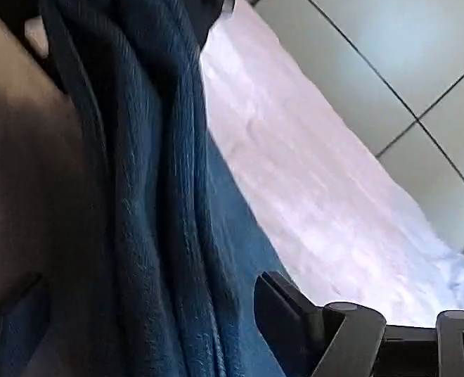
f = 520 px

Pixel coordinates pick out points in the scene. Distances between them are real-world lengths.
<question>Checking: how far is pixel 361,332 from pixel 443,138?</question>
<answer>246 cm</answer>
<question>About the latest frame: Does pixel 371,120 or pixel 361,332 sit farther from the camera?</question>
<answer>pixel 371,120</answer>
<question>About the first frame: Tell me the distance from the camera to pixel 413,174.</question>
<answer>239 cm</answer>
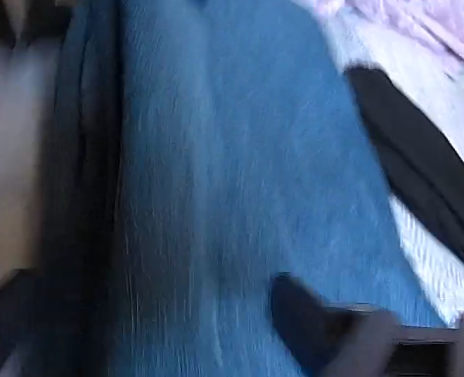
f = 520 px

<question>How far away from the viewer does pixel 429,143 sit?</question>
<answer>51 cm</answer>
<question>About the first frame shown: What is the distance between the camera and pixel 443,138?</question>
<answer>233 cm</answer>
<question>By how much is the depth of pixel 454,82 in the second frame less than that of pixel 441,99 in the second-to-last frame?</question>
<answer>148 cm</answer>
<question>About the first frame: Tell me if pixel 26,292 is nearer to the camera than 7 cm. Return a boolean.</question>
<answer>false</answer>
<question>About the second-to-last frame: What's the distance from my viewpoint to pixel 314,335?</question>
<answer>10 cm</answer>
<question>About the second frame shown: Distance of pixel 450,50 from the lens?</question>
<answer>91 cm</answer>
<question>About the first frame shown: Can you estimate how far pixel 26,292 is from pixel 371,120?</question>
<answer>240 cm</answer>
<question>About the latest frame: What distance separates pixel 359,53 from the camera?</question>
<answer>71 cm</answer>
